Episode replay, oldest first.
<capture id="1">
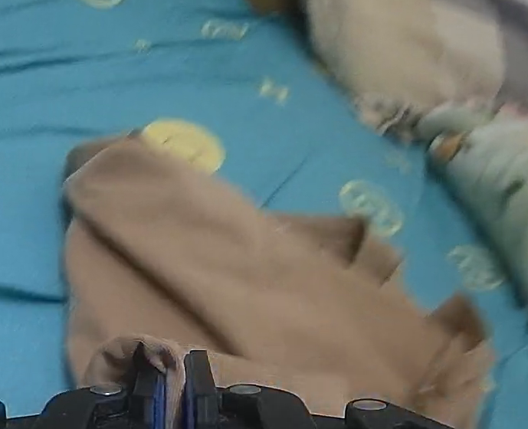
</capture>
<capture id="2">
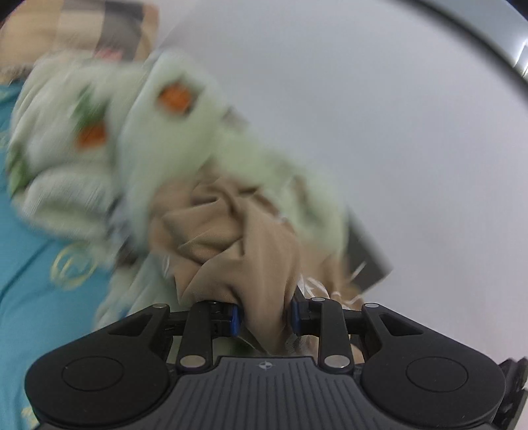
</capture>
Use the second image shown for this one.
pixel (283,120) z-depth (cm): 50
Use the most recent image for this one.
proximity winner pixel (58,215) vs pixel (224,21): pixel (58,215)
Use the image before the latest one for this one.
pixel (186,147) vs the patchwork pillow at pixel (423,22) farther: patchwork pillow at pixel (423,22)
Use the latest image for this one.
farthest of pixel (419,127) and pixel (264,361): pixel (419,127)
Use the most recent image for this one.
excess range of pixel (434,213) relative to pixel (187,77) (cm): 9
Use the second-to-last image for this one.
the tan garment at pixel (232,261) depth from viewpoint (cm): 25
